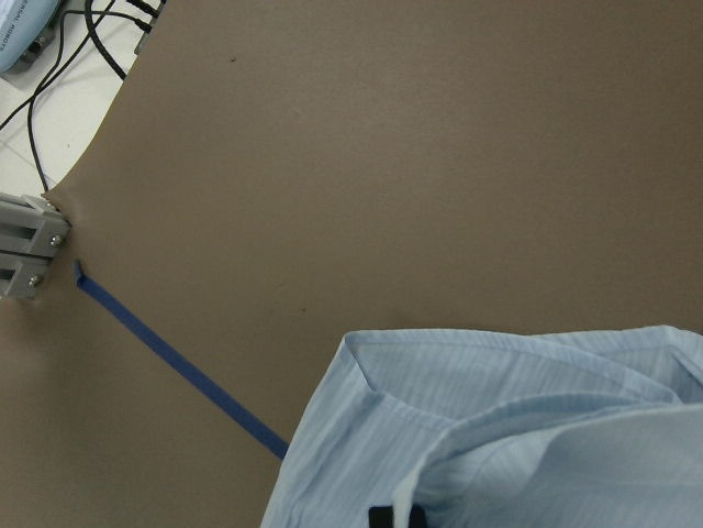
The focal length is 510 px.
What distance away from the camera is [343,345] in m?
0.28

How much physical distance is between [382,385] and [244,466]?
0.323ft

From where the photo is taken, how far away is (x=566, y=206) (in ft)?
0.83

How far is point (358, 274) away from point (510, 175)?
0.320 ft

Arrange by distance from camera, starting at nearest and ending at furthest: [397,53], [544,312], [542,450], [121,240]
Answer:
1. [542,450]
2. [544,312]
3. [397,53]
4. [121,240]

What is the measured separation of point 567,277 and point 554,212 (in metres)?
0.03

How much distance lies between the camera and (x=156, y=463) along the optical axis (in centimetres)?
31.9

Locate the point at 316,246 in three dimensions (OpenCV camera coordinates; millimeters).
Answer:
(-21, -9, 298)

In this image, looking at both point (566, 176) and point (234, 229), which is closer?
point (566, 176)

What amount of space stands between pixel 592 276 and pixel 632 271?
0.02 meters

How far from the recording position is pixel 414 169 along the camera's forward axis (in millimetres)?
285

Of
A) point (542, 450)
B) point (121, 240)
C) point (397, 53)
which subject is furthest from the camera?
point (121, 240)

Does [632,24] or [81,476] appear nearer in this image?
[632,24]

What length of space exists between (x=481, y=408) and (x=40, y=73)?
0.58 metres

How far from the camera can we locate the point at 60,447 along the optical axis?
0.35 m

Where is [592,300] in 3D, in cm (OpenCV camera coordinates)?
(11.5, 1.9, 24.5)

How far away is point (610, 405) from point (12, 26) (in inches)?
25.48

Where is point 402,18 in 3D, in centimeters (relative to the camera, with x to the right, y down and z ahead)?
(2.9, -14.4, 30.0)

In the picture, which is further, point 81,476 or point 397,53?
point 81,476

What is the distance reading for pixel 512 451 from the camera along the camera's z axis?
0.21 metres

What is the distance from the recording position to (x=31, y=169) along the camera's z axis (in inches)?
21.32

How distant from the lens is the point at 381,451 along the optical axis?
0.27 metres

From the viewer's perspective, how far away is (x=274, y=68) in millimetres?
326
